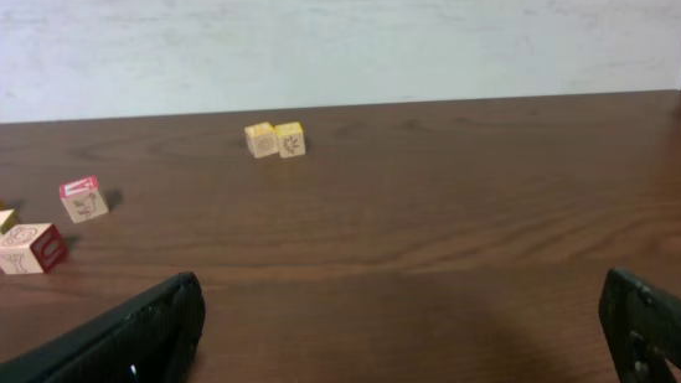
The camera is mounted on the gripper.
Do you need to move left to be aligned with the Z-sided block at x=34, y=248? yes
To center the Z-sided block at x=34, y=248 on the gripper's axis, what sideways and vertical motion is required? Move 11 in left and 5 in down.
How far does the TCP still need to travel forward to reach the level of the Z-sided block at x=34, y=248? Roughly 7 in ahead of the tips.
